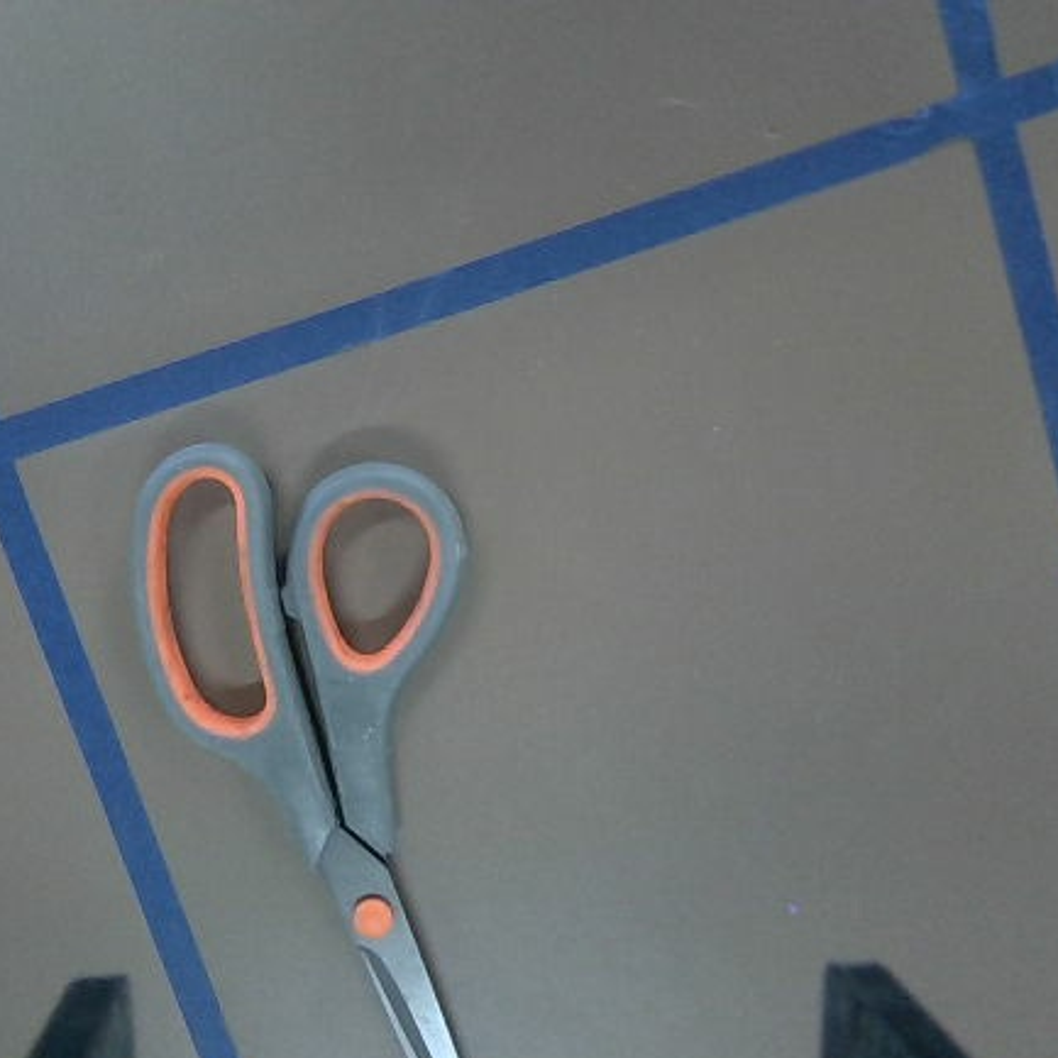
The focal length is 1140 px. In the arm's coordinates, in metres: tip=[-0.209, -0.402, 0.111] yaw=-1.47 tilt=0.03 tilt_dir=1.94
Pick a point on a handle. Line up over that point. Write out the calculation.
Handle: pixel (269, 744)
Where the gripper would land: (453, 772)
Gap right in the image ≈ -0.043 m
Gap up in the image ≈ 0.010 m
Image right, in the arm's axes = (cos(yaw), sin(yaw)) = (cos(-1.47), sin(-1.47)) = (0.101, -0.995)
Image up, in the arm's axes = (-sin(yaw), cos(yaw)) = (0.995, 0.101)
Move = gap right × image right + gap up × image up = -0.043 × (0.101, -0.995) + 0.010 × (0.995, 0.101) = (0.006, 0.044) m
New position = tip + move = (-0.209, -0.402) + (0.006, 0.044) = (-0.203, -0.358) m
Length of the move = √(0.006² + 0.044²) = 0.044 m
Already lined up (within 0.02 m)? 0.044 ≥ 0.02, so no
